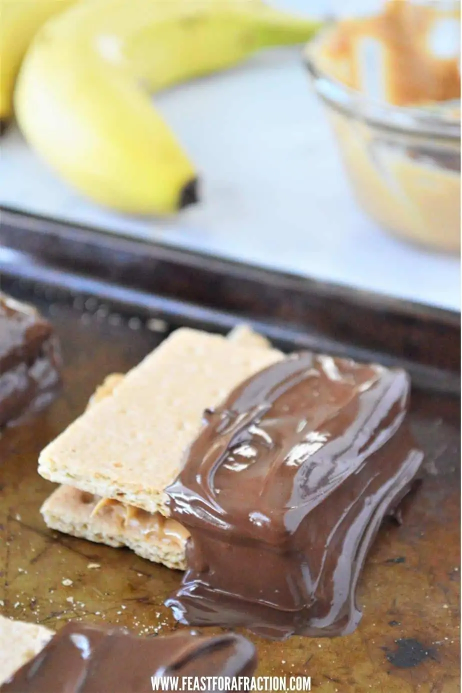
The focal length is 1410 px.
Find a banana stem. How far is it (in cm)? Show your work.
Location: (284, 28)
Opposite edges: (257, 28), (321, 28)
Size in the image = 321 − 257 = 64 px
True size ≈ 2.4 cm
Distance = focal length × true size ÷ size in the image = 1410 × 2.4 ÷ 64 = 52.9 cm
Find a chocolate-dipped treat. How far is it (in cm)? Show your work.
Location: (291, 495)
Opposite edges: (226, 624), (357, 364)
Size in the image = √((357 − 226)² + (624 − 364)²) = 291 px
True size ≈ 6.3 cm
Distance = focal length × true size ÷ size in the image = 1410 × 6.3 ÷ 291 = 30.5 cm
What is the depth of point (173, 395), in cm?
33.7
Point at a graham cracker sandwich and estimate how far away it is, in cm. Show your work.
Location: (145, 442)
Opposite edges: (76, 536), (240, 326)
Size in the image = √((240 − 76)² + (536 − 326)²) = 266 px
True size ≈ 6.1 cm
Distance = focal length × true size ÷ size in the image = 1410 × 6.1 ÷ 266 = 32.3 cm
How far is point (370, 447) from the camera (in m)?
0.319
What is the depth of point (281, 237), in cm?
41.9
